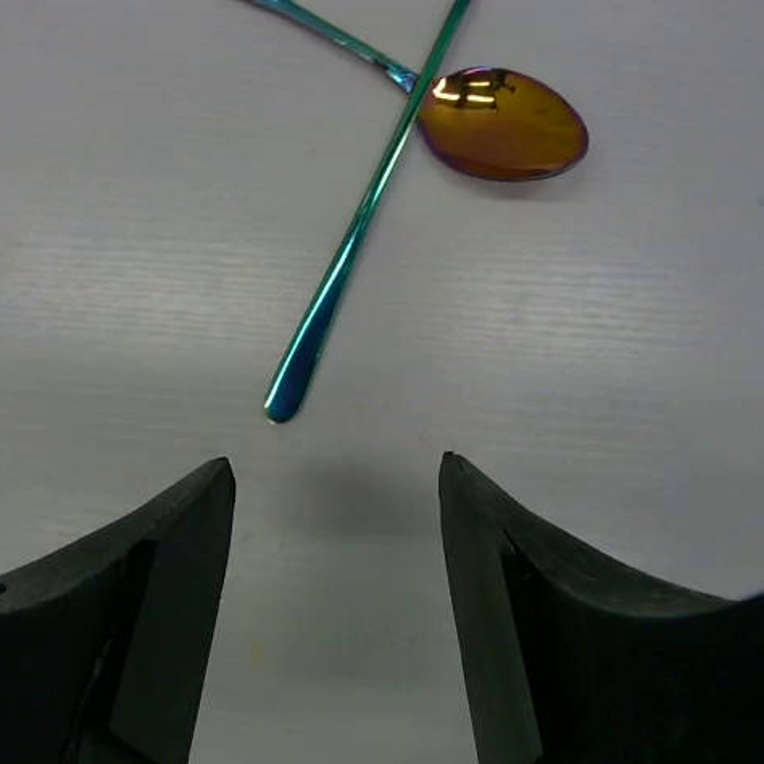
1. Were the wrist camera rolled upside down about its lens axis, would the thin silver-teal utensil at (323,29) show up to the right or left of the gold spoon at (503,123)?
right
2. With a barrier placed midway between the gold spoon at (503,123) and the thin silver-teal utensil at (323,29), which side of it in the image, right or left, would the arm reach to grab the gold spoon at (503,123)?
right
